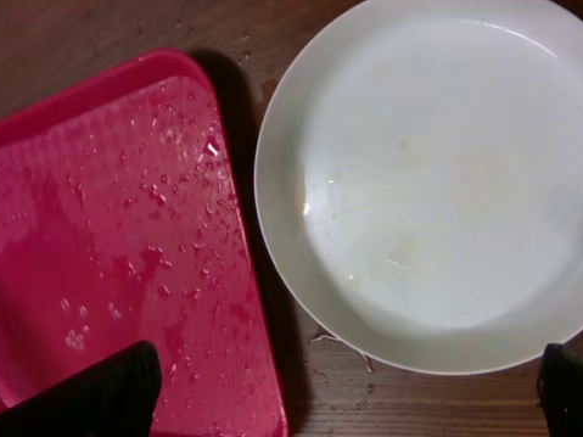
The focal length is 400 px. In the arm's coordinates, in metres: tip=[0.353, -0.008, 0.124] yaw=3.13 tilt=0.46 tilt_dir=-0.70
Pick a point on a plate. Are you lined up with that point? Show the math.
Plate: pixel (457, 169)
Spot straight below the gripper: (436, 250)
Gap right in the picture: about 0.008 m
Gap up in the picture: about 0.044 m
Picture right, in the arm's axes = (cos(yaw), sin(yaw)) = (cos(3.13), sin(3.13)) = (-1.000, 0.012)
Picture up, in the arm's axes = (-sin(yaw), cos(yaw)) = (-0.012, -1.000)
Move = gap right * picture right + gap up * picture up = 0.008 * (-1.000, 0.012) + 0.044 * (-0.012, -1.000) = (-0.009, -0.044) m
New position = tip + move = (0.353, -0.008) + (-0.009, -0.044) = (0.344, -0.052) m
Distance to move = sqrt((-0.009)^2 + (-0.044)^2) = 0.045 m
Lined up (within 0.02 m)? 0.045 >= 0.02, so no
